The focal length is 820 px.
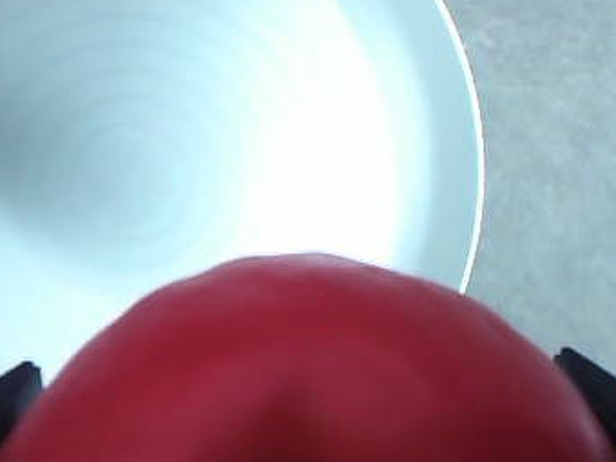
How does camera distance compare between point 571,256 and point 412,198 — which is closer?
point 412,198

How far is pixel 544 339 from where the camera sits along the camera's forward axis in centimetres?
25.8

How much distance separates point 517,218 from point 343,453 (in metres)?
0.183

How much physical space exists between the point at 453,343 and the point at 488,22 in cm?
16.9

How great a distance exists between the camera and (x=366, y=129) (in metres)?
0.227

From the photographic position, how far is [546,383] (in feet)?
0.298

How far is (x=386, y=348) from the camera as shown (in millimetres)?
84

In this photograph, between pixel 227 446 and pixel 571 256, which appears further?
pixel 571 256

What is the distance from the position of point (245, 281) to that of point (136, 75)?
135mm

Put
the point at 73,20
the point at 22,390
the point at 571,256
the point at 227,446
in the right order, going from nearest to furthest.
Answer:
the point at 227,446
the point at 22,390
the point at 73,20
the point at 571,256

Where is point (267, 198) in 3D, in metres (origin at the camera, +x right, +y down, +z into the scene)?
(-0.011, -0.009, 0.226)

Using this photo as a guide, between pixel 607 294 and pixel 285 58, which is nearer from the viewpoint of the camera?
pixel 285 58

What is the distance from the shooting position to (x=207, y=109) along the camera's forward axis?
0.219m

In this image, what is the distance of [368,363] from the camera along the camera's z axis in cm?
8.3

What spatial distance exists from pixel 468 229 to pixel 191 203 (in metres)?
0.077

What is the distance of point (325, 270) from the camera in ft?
0.310

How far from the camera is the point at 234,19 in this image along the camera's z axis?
215 mm

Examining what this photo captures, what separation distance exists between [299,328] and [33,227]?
0.148m

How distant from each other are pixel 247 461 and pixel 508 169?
0.608 ft

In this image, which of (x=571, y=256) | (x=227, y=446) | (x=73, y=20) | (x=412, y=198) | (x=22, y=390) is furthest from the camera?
(x=571, y=256)

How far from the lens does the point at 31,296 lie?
21.8 cm

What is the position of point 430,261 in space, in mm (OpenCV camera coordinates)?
(34, 9, 233)

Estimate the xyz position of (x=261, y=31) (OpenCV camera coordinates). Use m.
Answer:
(-0.012, -0.053, 0.217)
